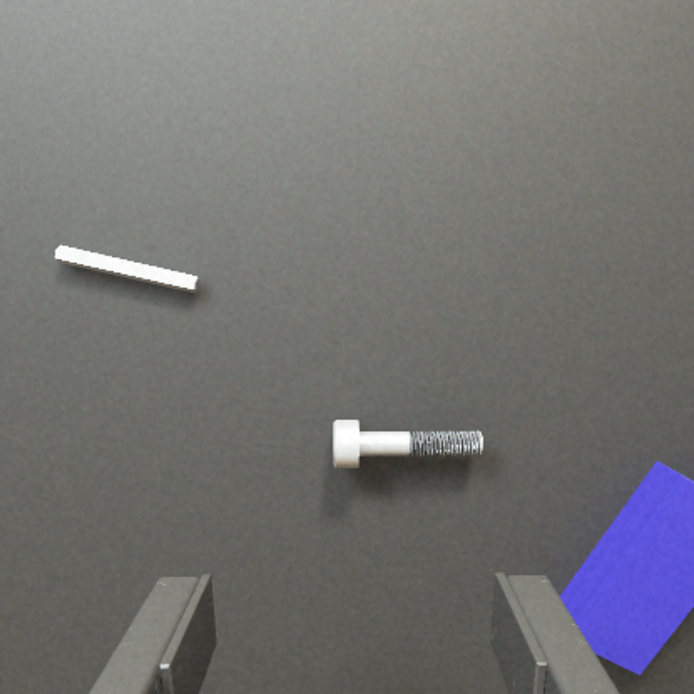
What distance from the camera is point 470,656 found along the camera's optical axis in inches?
9.05

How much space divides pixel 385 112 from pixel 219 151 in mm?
62

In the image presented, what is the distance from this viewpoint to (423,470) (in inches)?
8.47

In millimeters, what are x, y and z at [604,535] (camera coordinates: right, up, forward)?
(114, -83, 220)

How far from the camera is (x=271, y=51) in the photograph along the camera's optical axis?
0.19 meters

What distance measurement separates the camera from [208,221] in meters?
0.20

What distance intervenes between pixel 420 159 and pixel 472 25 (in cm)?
4.7

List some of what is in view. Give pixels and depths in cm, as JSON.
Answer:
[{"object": "block", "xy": [654, 566], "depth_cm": 19.9}, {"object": "bolt", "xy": [397, 443], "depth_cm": 19.8}]

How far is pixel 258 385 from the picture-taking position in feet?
0.68

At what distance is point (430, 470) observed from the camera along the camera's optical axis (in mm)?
215

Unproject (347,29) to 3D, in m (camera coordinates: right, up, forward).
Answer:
(0.000, 0.110, 0.189)

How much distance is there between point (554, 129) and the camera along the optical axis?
0.20m

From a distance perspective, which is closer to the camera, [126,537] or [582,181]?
[582,181]

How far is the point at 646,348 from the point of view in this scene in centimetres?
20.8

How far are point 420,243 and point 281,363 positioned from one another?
7.2 cm

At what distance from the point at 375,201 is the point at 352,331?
50mm
